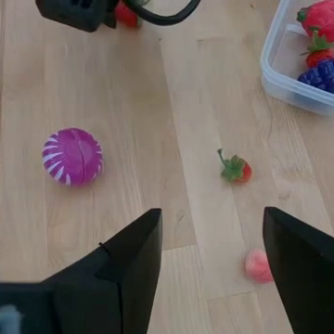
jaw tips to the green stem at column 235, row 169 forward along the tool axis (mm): 192
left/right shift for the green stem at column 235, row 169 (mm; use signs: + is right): 41
